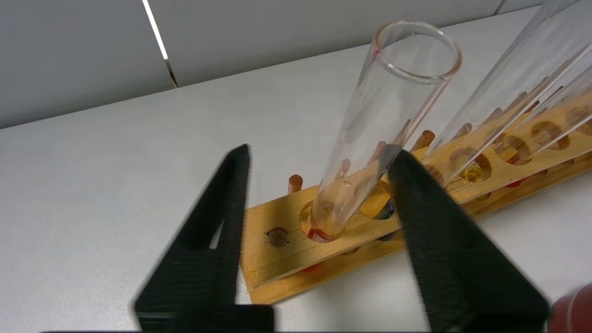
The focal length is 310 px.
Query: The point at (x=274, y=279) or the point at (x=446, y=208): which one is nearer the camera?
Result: The point at (x=446, y=208)
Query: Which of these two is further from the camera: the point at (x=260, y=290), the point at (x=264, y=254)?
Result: The point at (x=260, y=290)
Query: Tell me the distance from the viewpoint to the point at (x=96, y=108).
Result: Roughly 11.6 inches
